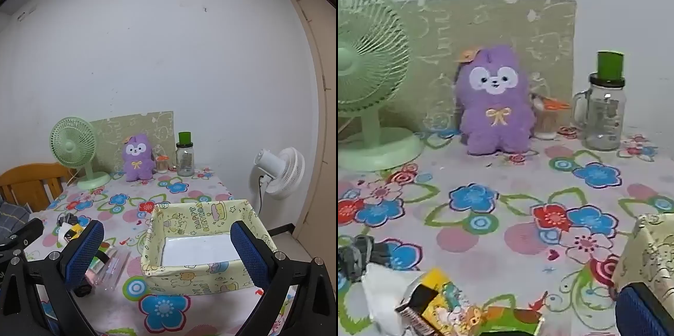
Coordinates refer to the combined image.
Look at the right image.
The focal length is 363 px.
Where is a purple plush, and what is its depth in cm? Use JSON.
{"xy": [497, 103], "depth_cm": 64.9}
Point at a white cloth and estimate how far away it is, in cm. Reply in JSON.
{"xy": [385, 298], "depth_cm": 30.0}
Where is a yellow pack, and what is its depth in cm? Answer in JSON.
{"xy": [445, 295], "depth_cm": 30.0}
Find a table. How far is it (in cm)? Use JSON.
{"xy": [519, 200], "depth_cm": 52.6}
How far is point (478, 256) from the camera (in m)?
0.421
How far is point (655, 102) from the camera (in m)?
0.774
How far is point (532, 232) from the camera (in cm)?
45.7
